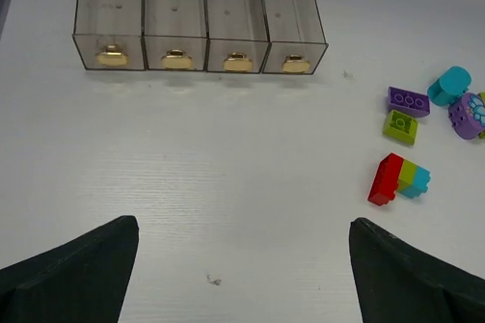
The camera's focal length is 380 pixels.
Given the lime green lego at (400,126) and the small red plastic brick at (388,173), the object more distant from the gripper's fingertips is the lime green lego.
To place the brass knob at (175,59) at the small red plastic brick at (388,173), the robot would have to move it horizontally to the right in the image.
Sliding the lime green lego at (400,126) over to the brass knob would move it in the image in this vertical direction: up.
